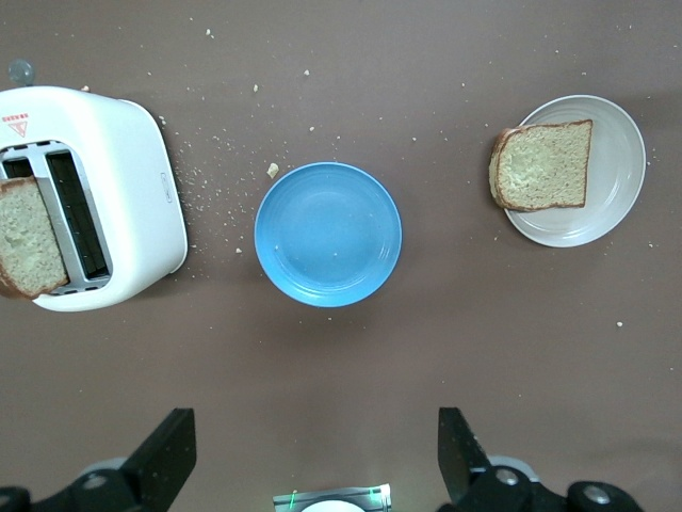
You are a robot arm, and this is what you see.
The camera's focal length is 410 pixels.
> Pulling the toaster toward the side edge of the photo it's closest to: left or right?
left
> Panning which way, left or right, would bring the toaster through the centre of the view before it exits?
left
